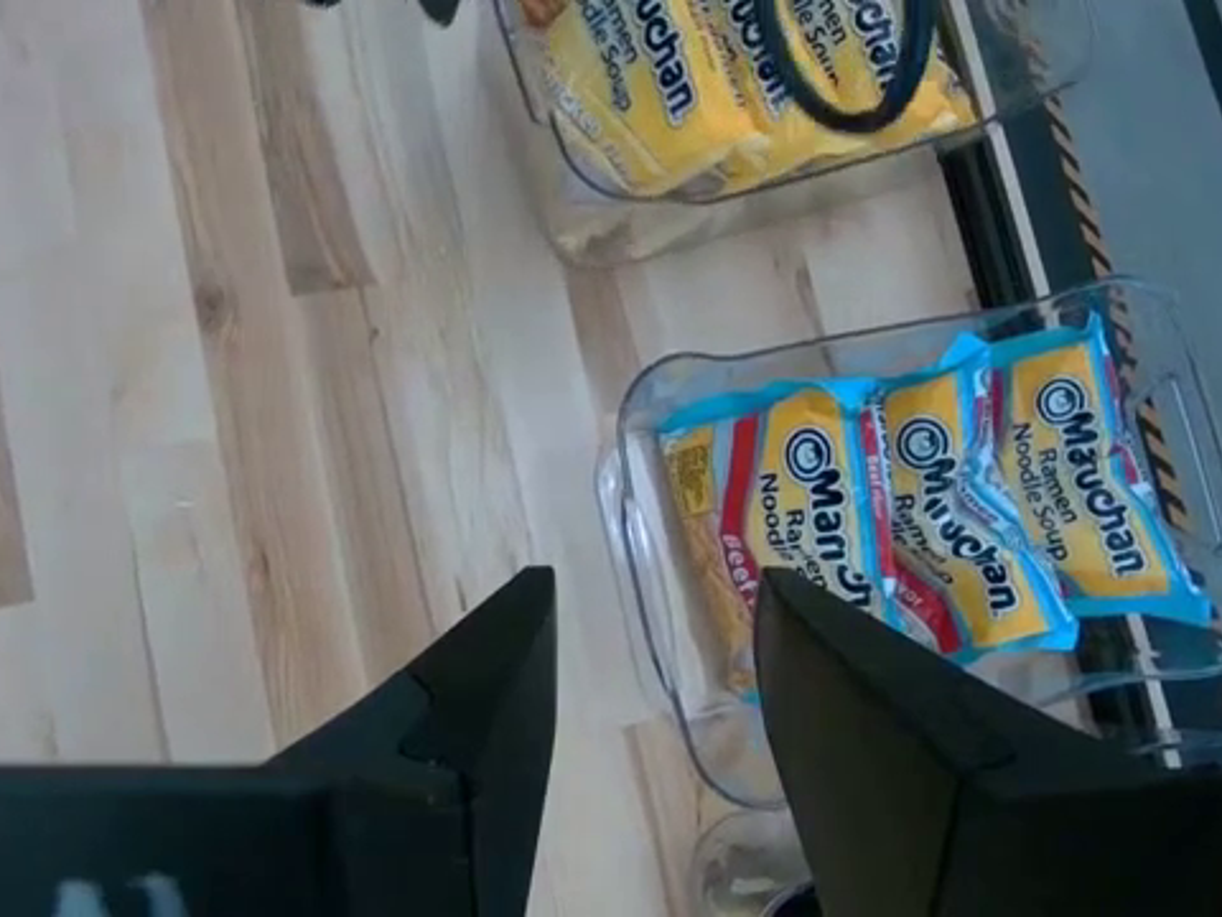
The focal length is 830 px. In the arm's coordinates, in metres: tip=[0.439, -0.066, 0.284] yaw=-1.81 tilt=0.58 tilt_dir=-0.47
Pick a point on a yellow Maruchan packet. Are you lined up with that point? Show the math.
Yellow Maruchan packet: pixel (653, 115)
Spot straight below the gripper: (510, 627)
Gap right in the picture ~ 0.047 m
Gap up in the picture ~ 0.207 m
Picture right, in the arm's axes = (cos(yaw), sin(yaw)) = (cos(-1.81), sin(-1.81)) = (-0.237, -0.972)
Picture up, in the arm's axes = (-sin(yaw), cos(yaw)) = (0.972, -0.237)
Move = gap right * picture right + gap up * picture up = 0.047 * (-0.237, -0.972) + 0.207 * (0.972, -0.237) = (0.190, -0.095) m
New position = tip + move = (0.439, -0.066) + (0.190, -0.095) = (0.629, -0.161) m
Length of the move = sqrt(0.190**2 + (-0.095)**2) = 0.212 m
Lined up (within 0.02 m)? 0.212 >= 0.02, so no
